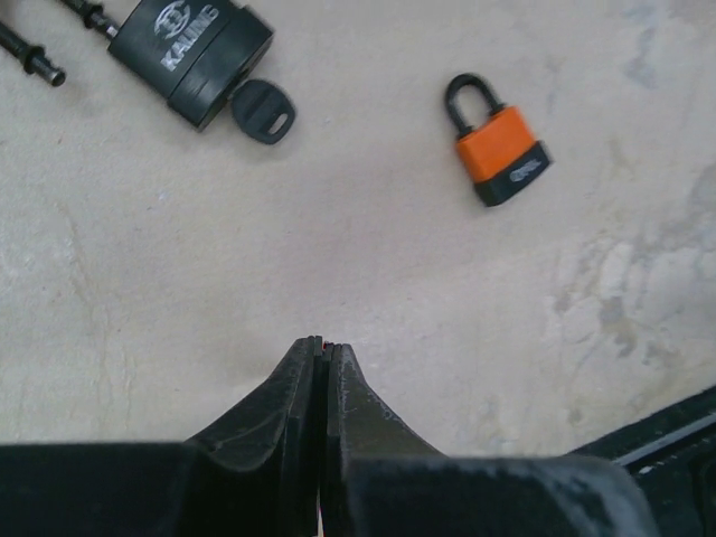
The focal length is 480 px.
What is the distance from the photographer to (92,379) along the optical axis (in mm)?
218

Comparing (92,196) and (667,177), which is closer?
(92,196)

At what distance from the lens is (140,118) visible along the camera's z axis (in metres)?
0.219

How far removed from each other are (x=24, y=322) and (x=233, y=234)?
9.9 cm

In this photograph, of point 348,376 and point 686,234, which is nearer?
point 348,376

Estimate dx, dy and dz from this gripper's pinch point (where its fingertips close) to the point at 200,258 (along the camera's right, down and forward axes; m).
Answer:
(-0.067, -0.030, 0.085)

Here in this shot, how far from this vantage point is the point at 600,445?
1.121ft

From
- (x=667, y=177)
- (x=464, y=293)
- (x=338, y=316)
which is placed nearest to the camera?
(x=338, y=316)

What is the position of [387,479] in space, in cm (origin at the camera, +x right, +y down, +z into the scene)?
(0.2, 1.4, 3.2)

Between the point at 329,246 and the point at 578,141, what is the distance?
0.605 feet

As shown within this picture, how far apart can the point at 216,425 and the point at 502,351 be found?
0.825 ft

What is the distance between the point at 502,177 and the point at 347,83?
9.9 cm

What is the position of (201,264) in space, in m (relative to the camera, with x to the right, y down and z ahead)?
(-0.076, -0.002, 0.234)

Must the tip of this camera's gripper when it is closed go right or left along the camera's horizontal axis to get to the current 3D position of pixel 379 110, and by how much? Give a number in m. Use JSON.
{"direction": "right", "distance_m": 0.022}

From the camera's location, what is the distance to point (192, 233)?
0.231 m

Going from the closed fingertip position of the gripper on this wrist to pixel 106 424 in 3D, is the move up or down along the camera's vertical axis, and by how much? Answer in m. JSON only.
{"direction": "down", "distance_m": 0.048}

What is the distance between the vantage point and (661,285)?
1.161 ft

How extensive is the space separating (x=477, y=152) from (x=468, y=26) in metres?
0.077

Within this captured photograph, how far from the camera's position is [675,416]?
368mm

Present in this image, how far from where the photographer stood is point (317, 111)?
0.250 metres

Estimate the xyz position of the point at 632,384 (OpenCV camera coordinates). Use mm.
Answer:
(200, 84, 350)

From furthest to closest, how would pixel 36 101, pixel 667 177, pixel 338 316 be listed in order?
pixel 667 177 → pixel 338 316 → pixel 36 101

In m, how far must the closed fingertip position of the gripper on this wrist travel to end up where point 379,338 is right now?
0.127

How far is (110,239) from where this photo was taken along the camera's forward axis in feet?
0.714

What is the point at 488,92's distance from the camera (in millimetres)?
278

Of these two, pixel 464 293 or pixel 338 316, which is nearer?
pixel 338 316

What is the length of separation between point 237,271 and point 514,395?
193 mm
